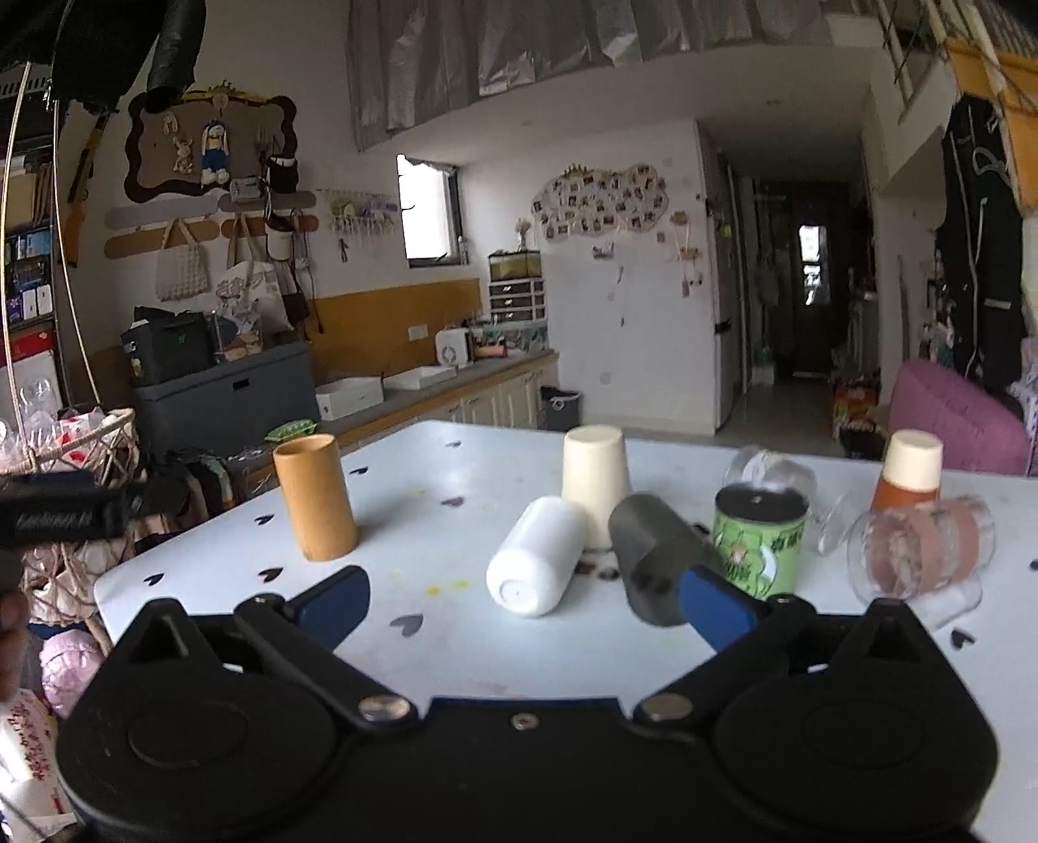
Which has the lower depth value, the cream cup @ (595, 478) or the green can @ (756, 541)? The green can
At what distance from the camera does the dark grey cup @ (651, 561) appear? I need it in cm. 29.8 cm
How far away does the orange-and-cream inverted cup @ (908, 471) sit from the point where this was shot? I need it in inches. 12.4 in
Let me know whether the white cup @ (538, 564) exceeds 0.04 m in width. Yes
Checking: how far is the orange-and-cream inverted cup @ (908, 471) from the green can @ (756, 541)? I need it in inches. 6.9 in
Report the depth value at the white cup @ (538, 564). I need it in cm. 32.6 cm
